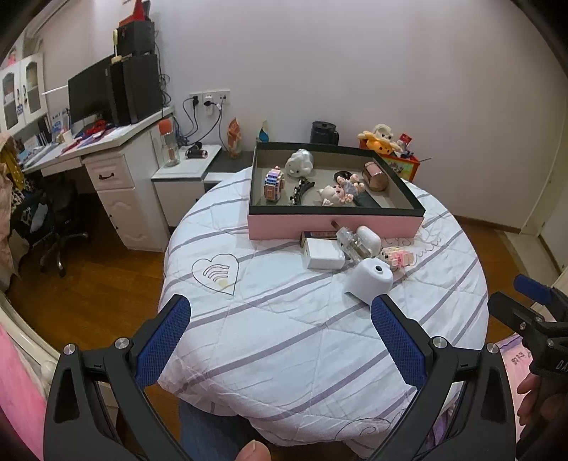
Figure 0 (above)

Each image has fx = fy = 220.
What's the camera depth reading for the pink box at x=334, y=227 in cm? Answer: 30.4 cm
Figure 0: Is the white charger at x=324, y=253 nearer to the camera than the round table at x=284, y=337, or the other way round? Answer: the round table
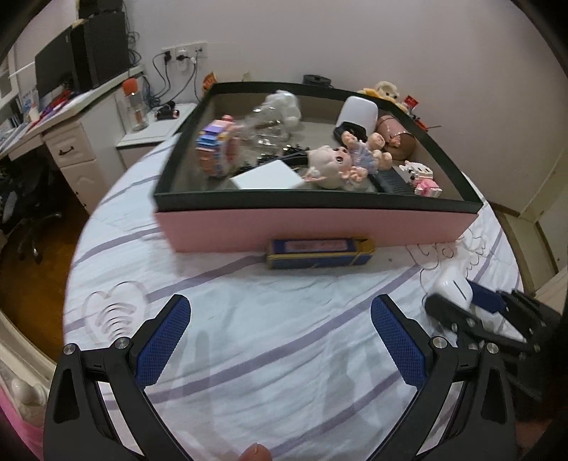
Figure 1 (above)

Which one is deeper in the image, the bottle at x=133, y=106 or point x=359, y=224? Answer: the bottle at x=133, y=106
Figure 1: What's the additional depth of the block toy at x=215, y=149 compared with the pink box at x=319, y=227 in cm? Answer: 2.5 cm
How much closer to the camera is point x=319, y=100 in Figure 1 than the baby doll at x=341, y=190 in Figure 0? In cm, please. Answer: 7.2 cm
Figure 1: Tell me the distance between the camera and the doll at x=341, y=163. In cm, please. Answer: 17.7 cm
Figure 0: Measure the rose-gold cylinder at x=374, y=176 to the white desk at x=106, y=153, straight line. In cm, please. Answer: 103.4 cm
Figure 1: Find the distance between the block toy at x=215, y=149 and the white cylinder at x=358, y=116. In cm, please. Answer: 20.0 cm
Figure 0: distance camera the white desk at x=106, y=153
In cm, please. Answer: 70.5 cm
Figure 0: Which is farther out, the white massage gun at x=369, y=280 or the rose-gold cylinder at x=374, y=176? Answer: the rose-gold cylinder
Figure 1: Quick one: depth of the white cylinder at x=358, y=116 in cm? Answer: 24.9 cm
